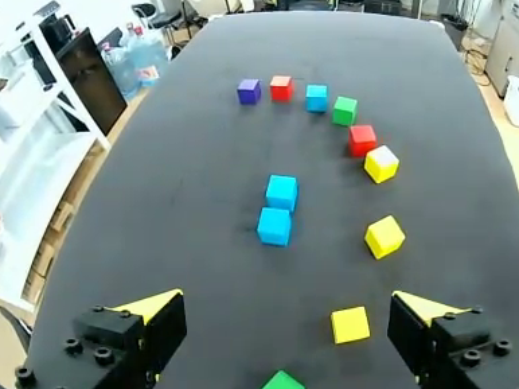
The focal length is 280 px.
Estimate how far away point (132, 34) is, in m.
1.699
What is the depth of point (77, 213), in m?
0.372
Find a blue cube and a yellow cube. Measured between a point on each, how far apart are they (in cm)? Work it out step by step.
Blue cube: at (274, 222), depth: about 30.6 cm
Yellow cube: at (348, 321), depth: about 23.9 cm
Difference in the image plane: about 11.1 cm
Depth difference = 30.6 - 23.9 = 6.7 cm
Distance = sqrt(difference in the image plane^2 + depth difference^2) = sqrt(11.1^2 + 6.7^2) = 13.0 cm
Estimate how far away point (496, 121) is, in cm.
143.2
